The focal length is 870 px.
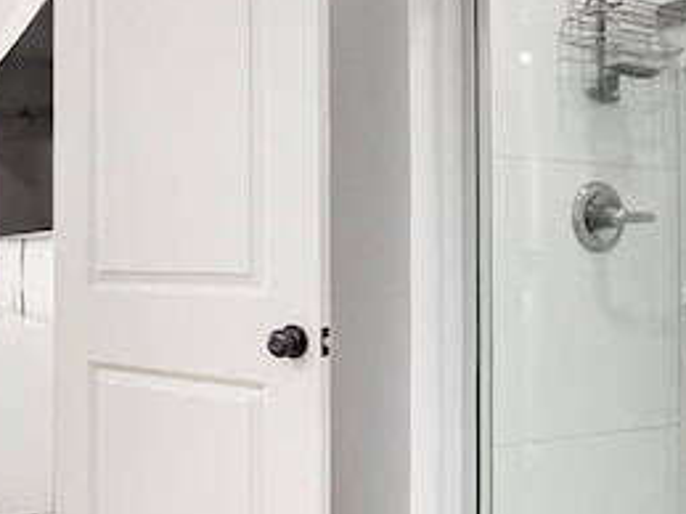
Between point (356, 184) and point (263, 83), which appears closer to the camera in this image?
point (263, 83)

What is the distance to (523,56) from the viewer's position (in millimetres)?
2100

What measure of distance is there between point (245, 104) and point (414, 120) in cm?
45

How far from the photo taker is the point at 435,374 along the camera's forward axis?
2103 millimetres

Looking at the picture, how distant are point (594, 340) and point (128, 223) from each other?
3.66 feet

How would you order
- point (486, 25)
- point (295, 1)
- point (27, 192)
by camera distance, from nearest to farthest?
point (295, 1) → point (486, 25) → point (27, 192)

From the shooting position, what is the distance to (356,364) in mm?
2265

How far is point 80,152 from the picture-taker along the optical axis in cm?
207

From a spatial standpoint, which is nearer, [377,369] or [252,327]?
[252,327]

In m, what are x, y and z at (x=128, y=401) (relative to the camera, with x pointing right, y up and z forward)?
(-0.50, -0.34, 1.99)

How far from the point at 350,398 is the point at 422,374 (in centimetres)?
28

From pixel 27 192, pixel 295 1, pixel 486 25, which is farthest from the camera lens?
pixel 27 192

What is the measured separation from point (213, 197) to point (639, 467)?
115 cm

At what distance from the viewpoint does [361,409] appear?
2250mm

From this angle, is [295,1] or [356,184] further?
[356,184]

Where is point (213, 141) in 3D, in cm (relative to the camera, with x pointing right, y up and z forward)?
(-29, 25, 187)

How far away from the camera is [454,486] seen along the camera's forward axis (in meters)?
2.11

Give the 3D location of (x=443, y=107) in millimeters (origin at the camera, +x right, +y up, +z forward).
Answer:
(227, 353, 2111)

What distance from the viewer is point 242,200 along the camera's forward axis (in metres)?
1.83

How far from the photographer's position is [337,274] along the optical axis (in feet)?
7.69

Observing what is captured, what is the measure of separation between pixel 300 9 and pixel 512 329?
887mm

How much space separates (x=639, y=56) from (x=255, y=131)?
34.9 inches

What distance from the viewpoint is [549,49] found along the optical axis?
2.10 meters
